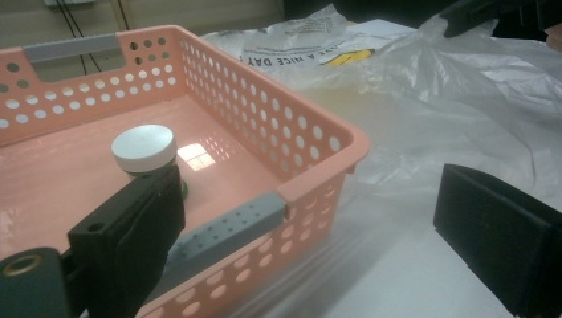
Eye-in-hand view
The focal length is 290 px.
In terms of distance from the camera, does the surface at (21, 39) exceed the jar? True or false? true
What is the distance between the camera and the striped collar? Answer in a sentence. I can't find the striped collar in this picture.
